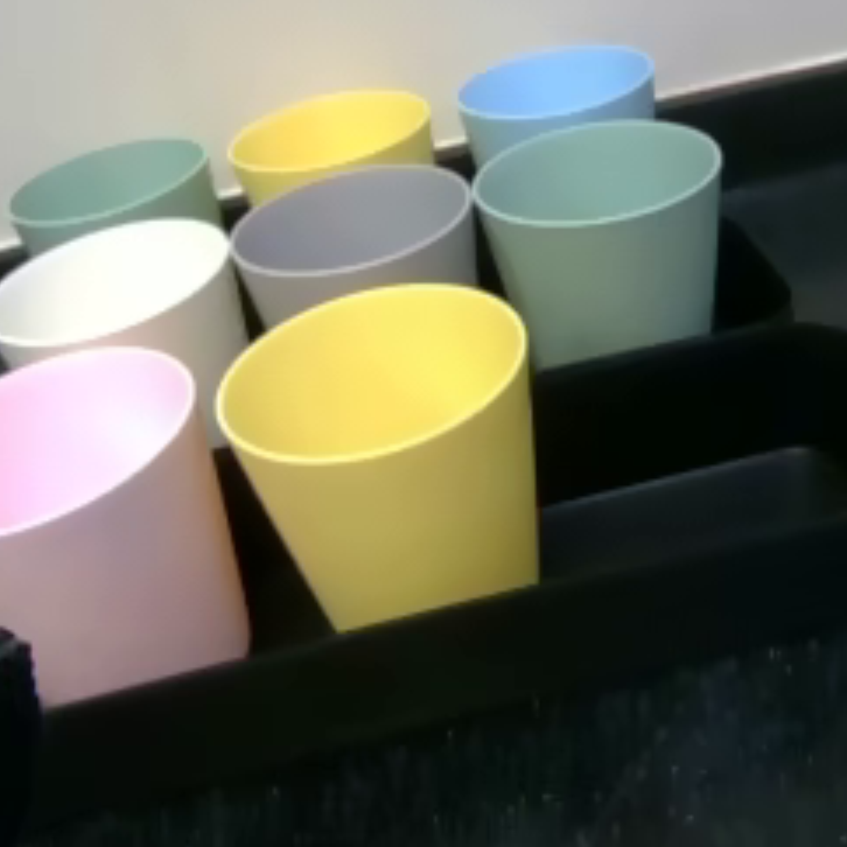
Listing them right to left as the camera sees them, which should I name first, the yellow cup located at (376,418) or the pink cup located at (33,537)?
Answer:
the yellow cup
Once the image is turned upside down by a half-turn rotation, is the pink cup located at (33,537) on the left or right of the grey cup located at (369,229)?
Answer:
right
